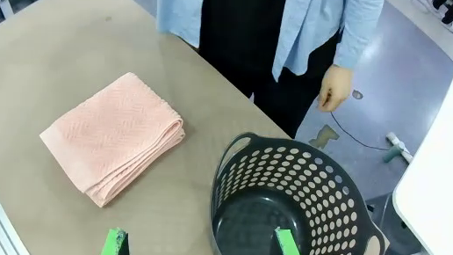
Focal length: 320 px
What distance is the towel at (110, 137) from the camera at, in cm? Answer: 62.6 centimeters
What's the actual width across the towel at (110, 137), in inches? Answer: 9.6 inches
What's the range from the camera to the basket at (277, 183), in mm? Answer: 587 millimeters
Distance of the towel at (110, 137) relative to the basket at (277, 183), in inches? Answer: 13.4 inches
